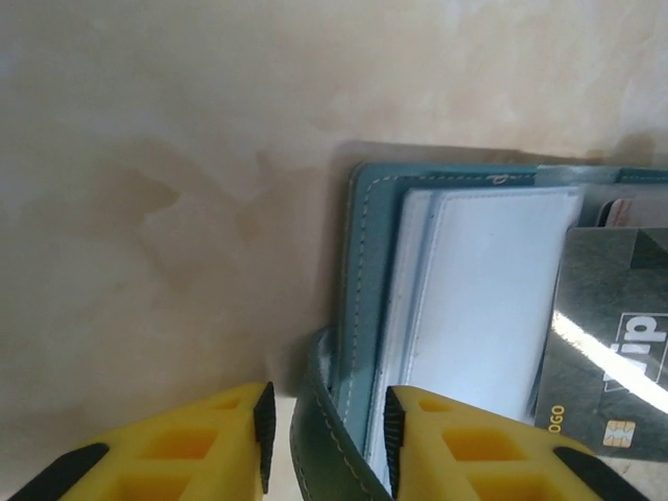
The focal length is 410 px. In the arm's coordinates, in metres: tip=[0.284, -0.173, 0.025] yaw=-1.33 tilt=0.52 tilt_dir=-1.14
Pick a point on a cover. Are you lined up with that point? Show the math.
Cover: at (324, 459)
Spot straight below the gripper: (317, 387)
Gap right in the image ≈ -0.010 m
Gap up in the image ≈ 0.001 m
Image right, in the arm's axes = (cos(yaw), sin(yaw)) = (cos(-1.33), sin(-1.33)) = (0.238, -0.971)
Image up, in the arm's axes = (-sin(yaw), cos(yaw)) = (0.971, 0.238)
Move = gap right × image right + gap up × image up = -0.010 × (0.238, -0.971) + 0.001 × (0.971, 0.238) = (-0.001, 0.010) m
New position = tip + move = (0.284, -0.173) + (-0.001, 0.010) = (0.283, -0.163) m
Length of the move = √((-0.001)² + 0.010²) = 0.010 m
Lined up (within 0.02 m)? 0.010 < 0.02, so yes
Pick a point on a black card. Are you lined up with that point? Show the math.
Black card: at (611, 355)
Spot straight below the gripper: (317, 387)
Gap right in the image ≈ 0.094 m
Gap up in the image ≈ -0.011 m (measured in the arm's xy plane; from this camera angle, the point appears above the landing spot)
Image right, in the arm's axes = (cos(yaw), sin(yaw)) = (cos(-1.33), sin(-1.33)) = (0.238, -0.971)
Image up, in the arm's axes = (-sin(yaw), cos(yaw)) = (0.971, 0.238)
Move = gap right × image right + gap up × image up = 0.094 × (0.238, -0.971) + (-0.011) × (0.971, 0.238) = (0.012, -0.094) m
New position = tip + move = (0.284, -0.173) + (0.012, -0.094) = (0.296, -0.267) m
Length of the move = √(0.012² + (-0.094)²) = 0.095 m
Lined up (within 0.02 m)? 0.095 ≥ 0.02, so no
